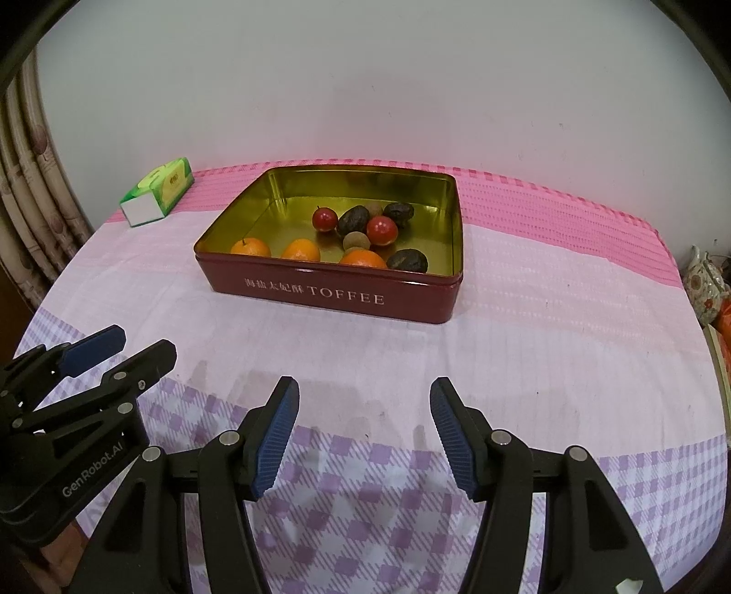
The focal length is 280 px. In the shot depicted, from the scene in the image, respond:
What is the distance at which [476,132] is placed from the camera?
0.338 metres

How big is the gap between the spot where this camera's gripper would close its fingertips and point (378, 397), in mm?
59

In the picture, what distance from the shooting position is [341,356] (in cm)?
20.4

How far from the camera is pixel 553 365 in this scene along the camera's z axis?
185 mm

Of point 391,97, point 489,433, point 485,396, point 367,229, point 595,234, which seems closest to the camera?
point 489,433

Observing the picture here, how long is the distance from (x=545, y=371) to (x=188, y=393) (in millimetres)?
281

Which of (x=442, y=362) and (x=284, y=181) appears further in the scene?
(x=284, y=181)

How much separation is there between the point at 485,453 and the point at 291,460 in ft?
0.432

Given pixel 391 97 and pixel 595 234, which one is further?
pixel 391 97

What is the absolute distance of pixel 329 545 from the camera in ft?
0.396

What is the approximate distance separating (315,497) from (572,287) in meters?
0.298

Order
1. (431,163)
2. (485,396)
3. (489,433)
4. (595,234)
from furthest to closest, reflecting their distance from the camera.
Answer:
(431,163) > (595,234) > (485,396) > (489,433)

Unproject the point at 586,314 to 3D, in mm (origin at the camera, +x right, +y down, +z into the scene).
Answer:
(220, 5, 213)

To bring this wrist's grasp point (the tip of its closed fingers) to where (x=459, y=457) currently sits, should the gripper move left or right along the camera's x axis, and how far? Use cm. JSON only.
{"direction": "right", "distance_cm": 2.9}

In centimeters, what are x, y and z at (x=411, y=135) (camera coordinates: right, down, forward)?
(7.4, -26.8, 37.0)

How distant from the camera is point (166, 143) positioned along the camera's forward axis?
42.6 centimetres

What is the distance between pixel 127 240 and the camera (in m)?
0.344

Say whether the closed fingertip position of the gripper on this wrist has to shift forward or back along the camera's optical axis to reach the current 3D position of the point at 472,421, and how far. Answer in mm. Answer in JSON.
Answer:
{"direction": "back", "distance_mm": 49}

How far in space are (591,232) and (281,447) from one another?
0.443 metres

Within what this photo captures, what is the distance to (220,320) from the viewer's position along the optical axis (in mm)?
229

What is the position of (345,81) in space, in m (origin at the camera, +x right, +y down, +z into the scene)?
(-0.028, -0.343, 0.319)

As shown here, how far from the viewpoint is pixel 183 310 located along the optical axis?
239 mm

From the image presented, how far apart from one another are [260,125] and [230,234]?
273 mm

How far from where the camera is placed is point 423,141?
14.69 inches

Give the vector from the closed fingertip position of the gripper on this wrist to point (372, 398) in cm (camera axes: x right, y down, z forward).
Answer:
(0.4, 2.3, 5.3)

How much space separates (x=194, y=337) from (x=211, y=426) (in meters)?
0.088

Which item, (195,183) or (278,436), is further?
(195,183)
